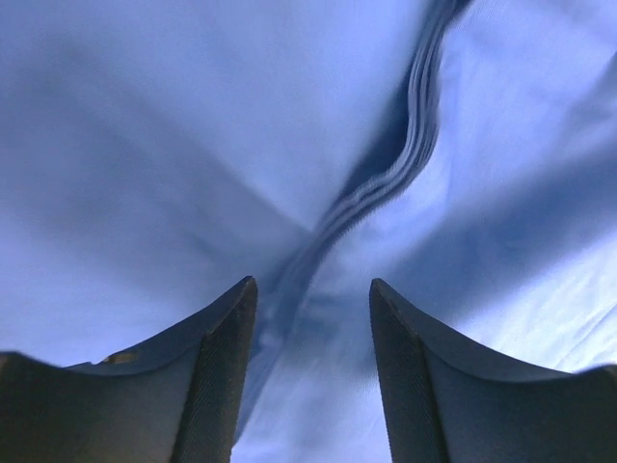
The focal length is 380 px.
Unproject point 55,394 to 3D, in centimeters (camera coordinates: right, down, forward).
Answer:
(-2.8, 1.8, 4.1)

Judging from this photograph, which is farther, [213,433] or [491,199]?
[491,199]

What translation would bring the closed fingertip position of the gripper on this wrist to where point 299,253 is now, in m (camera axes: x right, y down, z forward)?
(-0.006, -0.012, 0.022)

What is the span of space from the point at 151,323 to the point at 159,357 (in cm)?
10.1

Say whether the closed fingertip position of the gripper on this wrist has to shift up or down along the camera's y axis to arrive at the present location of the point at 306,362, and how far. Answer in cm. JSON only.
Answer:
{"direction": "down", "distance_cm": 4.1}

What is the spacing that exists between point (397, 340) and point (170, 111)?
0.10 m

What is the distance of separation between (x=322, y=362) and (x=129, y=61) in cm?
14.6

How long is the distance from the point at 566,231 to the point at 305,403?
0.15 m

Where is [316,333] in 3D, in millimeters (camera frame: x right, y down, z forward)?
(1, 47, 178)

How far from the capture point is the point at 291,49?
12.3cm

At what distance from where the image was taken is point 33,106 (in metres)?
0.11

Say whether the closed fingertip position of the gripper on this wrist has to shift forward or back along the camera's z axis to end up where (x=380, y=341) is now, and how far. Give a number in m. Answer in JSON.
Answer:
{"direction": "back", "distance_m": 0.021}

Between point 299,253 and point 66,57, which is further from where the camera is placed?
point 299,253

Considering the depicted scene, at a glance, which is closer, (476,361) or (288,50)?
(476,361)

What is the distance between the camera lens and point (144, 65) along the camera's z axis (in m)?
0.11

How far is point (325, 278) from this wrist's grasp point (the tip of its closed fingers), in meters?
0.02

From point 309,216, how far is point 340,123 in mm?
41

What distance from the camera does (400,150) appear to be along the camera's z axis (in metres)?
0.16

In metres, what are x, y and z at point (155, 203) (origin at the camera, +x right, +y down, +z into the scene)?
(-0.058, -0.011, 0.136)

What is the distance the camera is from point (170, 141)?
0.13 m

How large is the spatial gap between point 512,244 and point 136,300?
0.17 metres

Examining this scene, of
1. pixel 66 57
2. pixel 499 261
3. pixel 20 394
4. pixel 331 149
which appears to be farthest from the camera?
pixel 499 261

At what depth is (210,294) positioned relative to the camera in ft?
0.55

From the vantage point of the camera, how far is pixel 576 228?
0.17 m

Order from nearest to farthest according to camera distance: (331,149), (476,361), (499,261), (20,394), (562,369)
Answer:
(20,394), (476,361), (331,149), (499,261), (562,369)

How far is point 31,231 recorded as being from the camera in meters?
0.13

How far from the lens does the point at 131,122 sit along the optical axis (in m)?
0.12
